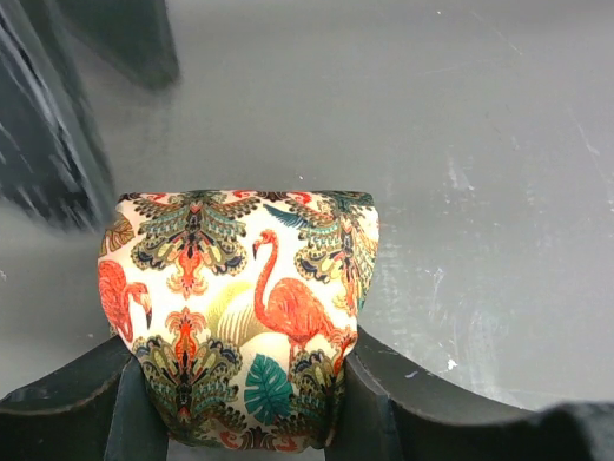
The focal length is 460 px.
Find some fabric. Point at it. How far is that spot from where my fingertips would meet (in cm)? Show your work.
Where the fingertips would meet: pixel (245, 308), depth ≈ 14.9 cm
Fabric: pixel (232, 290), depth ≈ 9.7 cm
Ahead = object depth - fingertip depth = 9.7 - 14.9 = -5.2 cm
Right of the fingertips ≈ -0.3 cm
Down from the fingertips ≈ -1.1 cm
Distance = √(ahead² + right² + down²) = √((-5.2)² + (-0.3)² + (-1.1)²) = 5.3 cm
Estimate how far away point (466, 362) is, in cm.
14.9
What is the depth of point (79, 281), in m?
0.162
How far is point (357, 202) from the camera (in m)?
0.108
